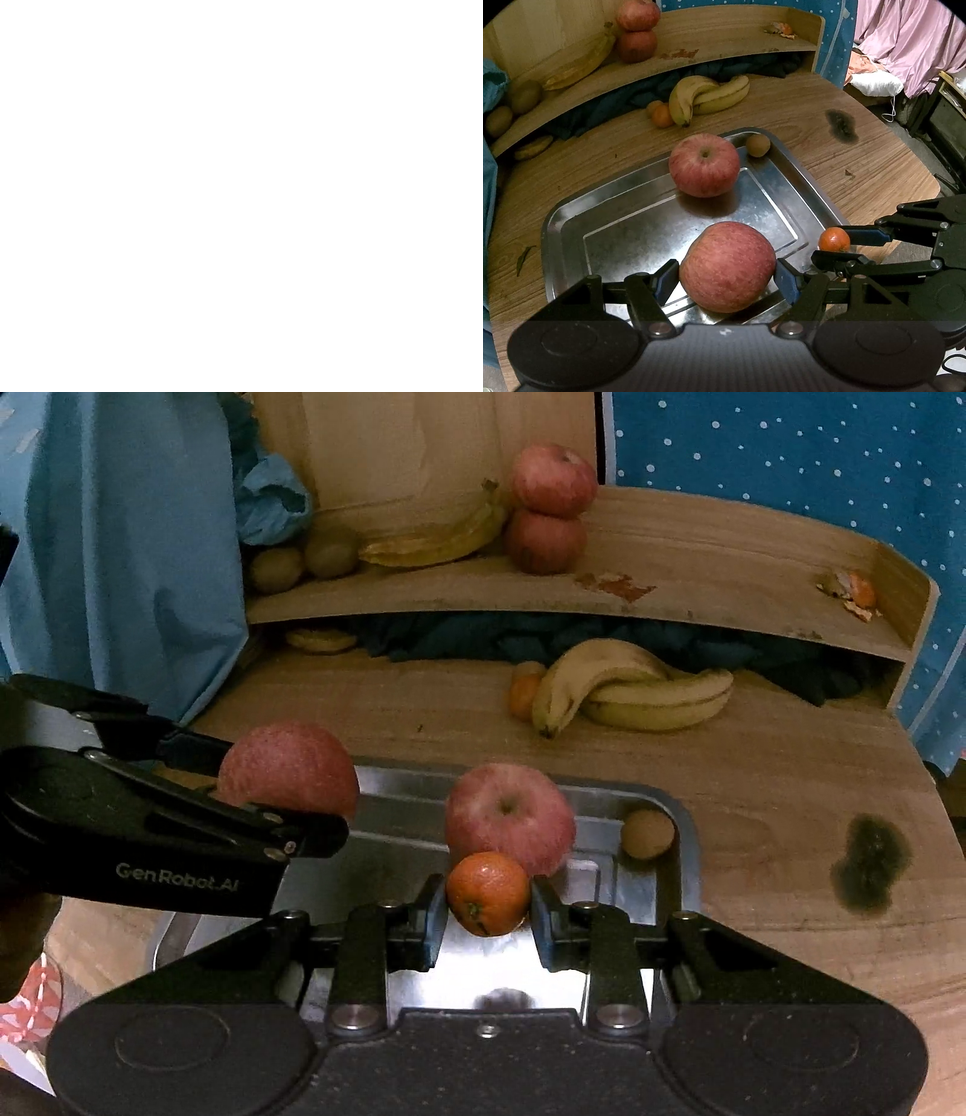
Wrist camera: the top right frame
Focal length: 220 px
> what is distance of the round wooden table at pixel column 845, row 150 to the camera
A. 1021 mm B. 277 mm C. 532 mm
B
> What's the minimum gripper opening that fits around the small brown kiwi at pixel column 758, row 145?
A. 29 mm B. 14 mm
A
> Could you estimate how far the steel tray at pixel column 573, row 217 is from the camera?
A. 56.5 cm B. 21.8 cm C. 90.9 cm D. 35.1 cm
B
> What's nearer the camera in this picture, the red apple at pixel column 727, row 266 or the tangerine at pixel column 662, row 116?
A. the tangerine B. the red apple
B
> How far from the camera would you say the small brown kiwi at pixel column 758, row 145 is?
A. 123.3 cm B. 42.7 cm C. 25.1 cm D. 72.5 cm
C
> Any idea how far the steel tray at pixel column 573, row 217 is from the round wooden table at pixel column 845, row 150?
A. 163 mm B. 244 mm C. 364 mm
C
